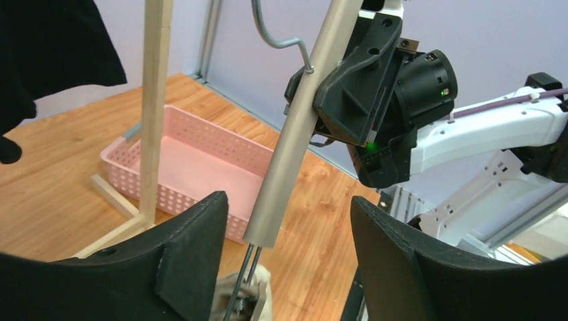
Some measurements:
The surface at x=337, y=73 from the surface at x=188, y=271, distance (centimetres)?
12.9 cm
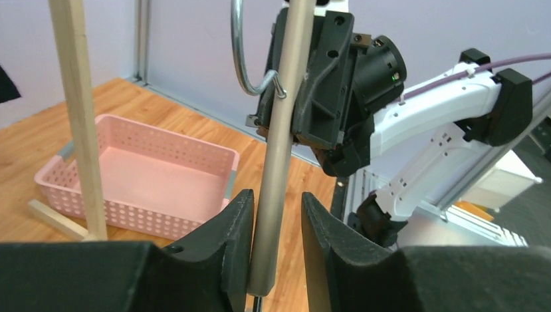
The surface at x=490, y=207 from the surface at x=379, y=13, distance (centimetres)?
168.3 cm
